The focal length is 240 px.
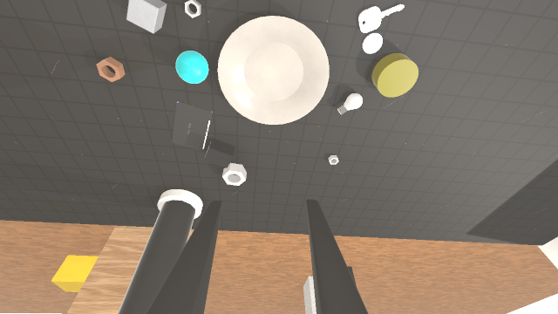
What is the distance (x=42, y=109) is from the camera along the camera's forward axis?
1.187ft

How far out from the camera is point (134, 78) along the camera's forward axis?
332 mm

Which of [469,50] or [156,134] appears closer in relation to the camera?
[469,50]

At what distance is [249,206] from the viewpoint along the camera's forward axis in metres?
0.54

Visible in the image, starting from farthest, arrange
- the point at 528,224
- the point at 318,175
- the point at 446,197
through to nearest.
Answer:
1. the point at 528,224
2. the point at 446,197
3. the point at 318,175

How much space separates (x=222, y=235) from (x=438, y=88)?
7.142 feet

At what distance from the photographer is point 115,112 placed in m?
0.37

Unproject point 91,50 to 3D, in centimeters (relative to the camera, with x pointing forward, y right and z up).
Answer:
(30.6, -24.3, 13.8)

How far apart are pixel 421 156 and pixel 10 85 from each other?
2.180ft

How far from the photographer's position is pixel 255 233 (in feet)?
7.18

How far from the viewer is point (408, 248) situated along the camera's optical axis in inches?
95.85

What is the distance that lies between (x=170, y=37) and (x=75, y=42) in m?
0.12

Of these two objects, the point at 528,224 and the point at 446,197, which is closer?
the point at 446,197

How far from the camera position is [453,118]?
38.6 centimetres

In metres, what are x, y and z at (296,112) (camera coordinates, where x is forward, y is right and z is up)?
(0.354, 0.027, 0.066)

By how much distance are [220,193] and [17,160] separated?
364 millimetres

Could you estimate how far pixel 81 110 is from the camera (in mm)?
364

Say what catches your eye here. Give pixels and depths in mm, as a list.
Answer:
- coin [372,43]: 304 mm
- bulb [351,103]: 341 mm
- cylinder [395,75]: 311 mm
- ball [192,67]: 285 mm
- plate [273,70]: 323 mm
- nut [189,11]: 274 mm
